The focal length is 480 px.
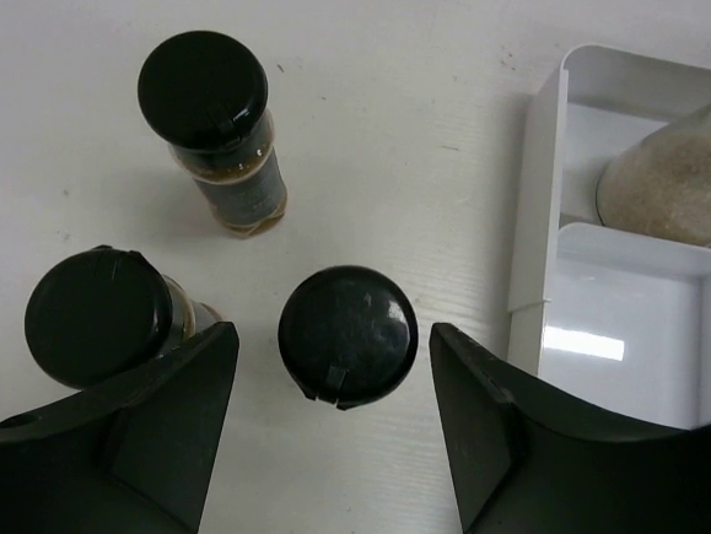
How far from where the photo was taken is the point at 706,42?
29.8 cm

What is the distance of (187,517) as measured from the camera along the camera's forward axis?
0.104 m

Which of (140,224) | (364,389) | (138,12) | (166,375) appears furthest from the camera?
(138,12)

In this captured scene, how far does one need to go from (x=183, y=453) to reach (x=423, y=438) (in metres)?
0.154

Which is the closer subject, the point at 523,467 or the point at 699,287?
the point at 523,467

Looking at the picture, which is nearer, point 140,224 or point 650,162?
point 650,162

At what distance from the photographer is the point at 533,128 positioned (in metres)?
0.259

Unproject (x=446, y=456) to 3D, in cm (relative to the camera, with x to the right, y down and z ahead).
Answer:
(4.4, 9.2, 23.1)

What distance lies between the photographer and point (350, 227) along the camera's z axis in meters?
0.254

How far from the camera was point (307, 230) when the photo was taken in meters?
0.252

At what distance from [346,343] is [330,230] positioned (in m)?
0.125

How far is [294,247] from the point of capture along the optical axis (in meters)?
0.250

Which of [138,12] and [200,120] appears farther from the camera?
[138,12]

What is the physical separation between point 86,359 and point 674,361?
267 millimetres

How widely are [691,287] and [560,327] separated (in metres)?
0.077

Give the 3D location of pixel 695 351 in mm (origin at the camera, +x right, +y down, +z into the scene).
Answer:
(176, 44, 248)

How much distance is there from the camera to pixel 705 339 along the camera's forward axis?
24.5 cm

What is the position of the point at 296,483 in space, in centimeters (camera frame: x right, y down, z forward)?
(-2.8, 10.3, 22.3)

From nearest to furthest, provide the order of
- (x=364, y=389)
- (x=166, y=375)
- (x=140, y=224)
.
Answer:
(x=166, y=375)
(x=364, y=389)
(x=140, y=224)

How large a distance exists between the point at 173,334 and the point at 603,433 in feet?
0.387

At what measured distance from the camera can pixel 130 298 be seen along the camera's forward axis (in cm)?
13.4

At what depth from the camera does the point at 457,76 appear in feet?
0.918
